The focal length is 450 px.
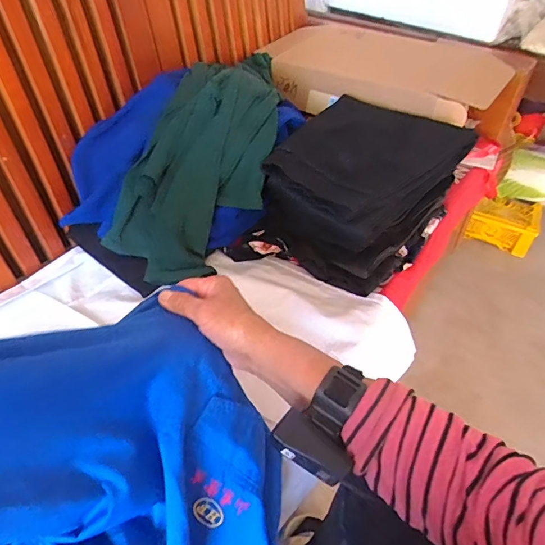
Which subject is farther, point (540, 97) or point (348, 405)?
point (540, 97)

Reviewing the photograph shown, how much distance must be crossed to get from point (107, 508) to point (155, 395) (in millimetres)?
95

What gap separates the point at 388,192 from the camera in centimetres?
60.5

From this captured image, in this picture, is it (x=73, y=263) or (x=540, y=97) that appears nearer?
(x=73, y=263)

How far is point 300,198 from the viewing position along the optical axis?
25.83 inches

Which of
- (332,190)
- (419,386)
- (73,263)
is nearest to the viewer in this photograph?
(332,190)

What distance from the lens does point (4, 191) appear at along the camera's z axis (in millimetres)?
640

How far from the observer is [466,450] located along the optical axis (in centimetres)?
34.6

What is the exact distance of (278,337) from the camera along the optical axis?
16.56 inches

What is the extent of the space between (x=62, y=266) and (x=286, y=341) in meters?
0.45

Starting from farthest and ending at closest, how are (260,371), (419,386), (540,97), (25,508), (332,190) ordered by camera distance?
(540,97)
(419,386)
(332,190)
(260,371)
(25,508)

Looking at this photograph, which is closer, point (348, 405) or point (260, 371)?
point (348, 405)

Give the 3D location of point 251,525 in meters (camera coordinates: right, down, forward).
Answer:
(-0.020, 0.245, 0.435)

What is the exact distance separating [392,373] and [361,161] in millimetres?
303

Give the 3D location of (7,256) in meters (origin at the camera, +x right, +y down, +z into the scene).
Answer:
(-0.397, -0.024, 0.673)

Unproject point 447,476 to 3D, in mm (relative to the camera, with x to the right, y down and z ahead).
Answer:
(135, 157, 346)

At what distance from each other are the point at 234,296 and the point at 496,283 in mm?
992

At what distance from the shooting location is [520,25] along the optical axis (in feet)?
4.01

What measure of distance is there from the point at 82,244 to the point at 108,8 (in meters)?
0.37

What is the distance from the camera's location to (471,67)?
34.56 inches

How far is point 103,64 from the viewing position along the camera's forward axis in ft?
2.33

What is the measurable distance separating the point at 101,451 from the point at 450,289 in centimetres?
94.8

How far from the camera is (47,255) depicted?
72.7 cm
